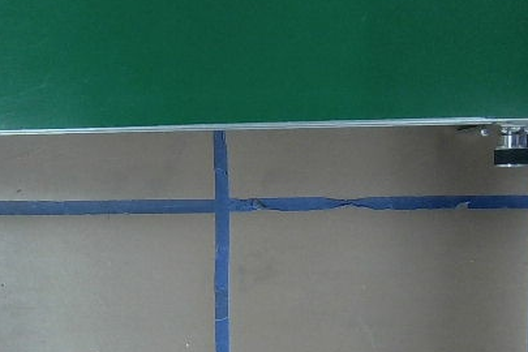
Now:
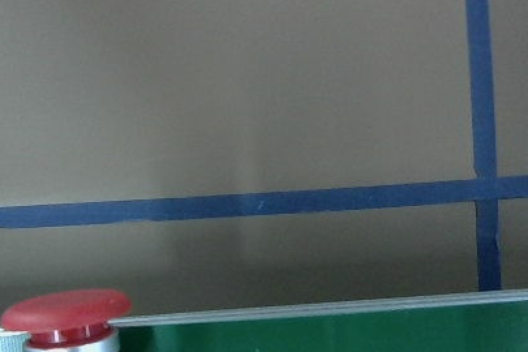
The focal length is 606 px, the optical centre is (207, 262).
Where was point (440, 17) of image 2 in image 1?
out of view
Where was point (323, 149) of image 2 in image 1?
out of view
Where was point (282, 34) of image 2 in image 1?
out of view
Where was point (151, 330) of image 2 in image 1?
out of view
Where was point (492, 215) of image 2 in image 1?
out of view
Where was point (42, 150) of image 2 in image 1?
out of view
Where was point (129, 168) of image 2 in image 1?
out of view
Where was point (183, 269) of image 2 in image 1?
out of view
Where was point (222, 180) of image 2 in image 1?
out of view
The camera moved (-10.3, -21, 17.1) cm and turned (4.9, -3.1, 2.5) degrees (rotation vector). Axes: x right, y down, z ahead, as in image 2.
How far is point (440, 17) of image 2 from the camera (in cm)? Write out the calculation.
Match in image 1: out of view, so can't triangulate
Depth: about 26.8 cm
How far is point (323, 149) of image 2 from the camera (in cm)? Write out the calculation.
Match in image 1: out of view, so can't triangulate
Depth: about 27.1 cm
